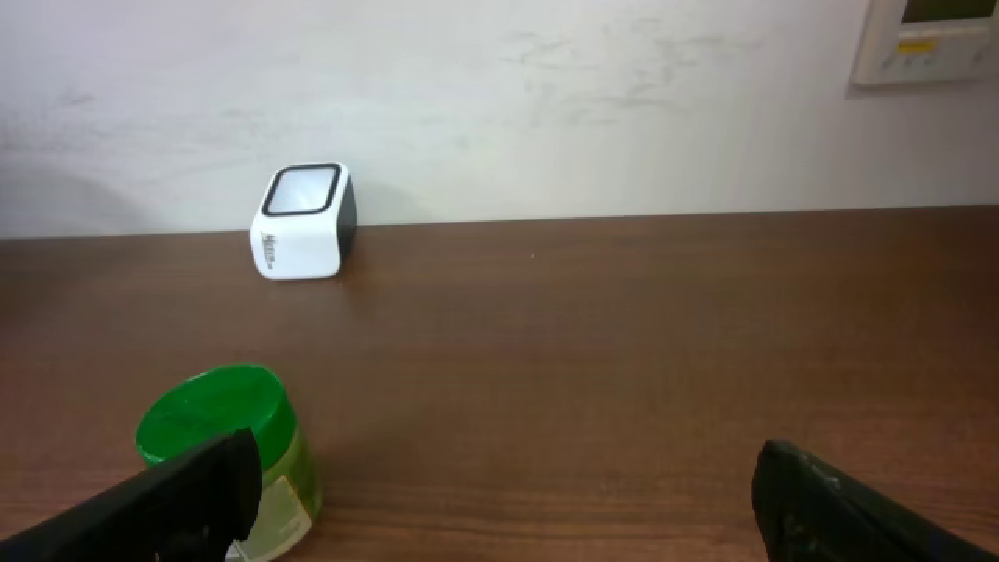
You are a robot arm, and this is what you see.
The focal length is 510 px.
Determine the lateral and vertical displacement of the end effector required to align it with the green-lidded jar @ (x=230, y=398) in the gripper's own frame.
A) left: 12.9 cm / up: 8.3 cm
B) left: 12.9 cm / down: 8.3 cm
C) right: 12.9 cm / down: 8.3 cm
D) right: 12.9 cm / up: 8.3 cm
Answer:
B
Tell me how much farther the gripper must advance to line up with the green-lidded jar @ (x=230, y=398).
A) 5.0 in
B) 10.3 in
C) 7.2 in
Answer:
A
